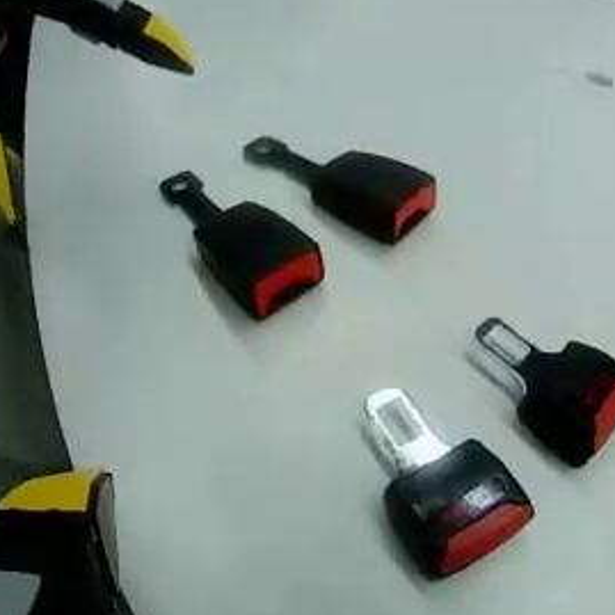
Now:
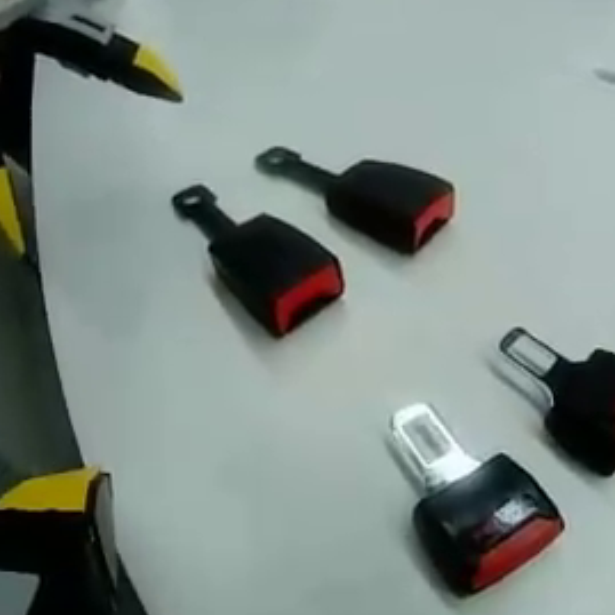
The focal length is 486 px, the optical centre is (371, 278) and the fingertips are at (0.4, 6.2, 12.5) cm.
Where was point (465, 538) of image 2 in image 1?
[434, 521]
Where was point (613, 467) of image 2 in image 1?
[585, 457]
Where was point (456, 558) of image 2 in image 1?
[425, 542]
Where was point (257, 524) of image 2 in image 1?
[232, 507]
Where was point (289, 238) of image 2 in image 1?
[272, 225]
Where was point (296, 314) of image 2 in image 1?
[276, 298]
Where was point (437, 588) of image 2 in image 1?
[408, 572]
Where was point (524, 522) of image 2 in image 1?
[493, 507]
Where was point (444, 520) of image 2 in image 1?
[414, 502]
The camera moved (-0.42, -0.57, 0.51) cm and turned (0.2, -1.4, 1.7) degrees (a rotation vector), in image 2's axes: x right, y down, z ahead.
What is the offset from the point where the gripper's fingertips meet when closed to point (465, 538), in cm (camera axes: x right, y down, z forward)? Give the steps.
Match in image 1: (434, 521)
Lens distortion: too large to triangulate
Estimated depth ≈ 16.2 cm
Right of the camera ≈ 3.6 cm
Down from the camera ≈ 9.8 cm
Offset = (right, down, depth) - fingertips = (3.6, 9.8, 16.2) - (0.4, 6.2, 12.5) = (3.2, 3.6, 3.7) cm
If I closed now, would that point be between the fingertips? no
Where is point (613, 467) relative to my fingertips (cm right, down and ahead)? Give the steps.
Match in image 1: (585, 457)
Lens distortion: too large to triangulate
Estimated depth ≈ 19.7 cm
Right of the camera ≈ 11.5 cm
Down from the camera ≈ 8.9 cm
Offset = (right, down, depth) - fingertips = (11.5, 8.9, 19.7) - (0.4, 6.2, 12.5) = (11.1, 2.7, 7.2) cm
If I closed now, would that point be between the fingertips? no
